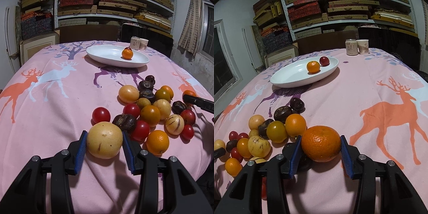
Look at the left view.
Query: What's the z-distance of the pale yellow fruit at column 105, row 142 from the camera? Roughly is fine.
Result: 10 centimeters.
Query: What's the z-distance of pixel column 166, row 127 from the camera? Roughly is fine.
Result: 17 centimeters.
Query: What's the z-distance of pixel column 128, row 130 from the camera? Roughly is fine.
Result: 13 centimeters.
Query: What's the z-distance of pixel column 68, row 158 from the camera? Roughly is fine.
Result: 7 centimeters.
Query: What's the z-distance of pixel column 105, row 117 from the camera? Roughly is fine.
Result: 15 centimeters.
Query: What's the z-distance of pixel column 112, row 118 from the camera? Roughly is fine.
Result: 18 centimeters.
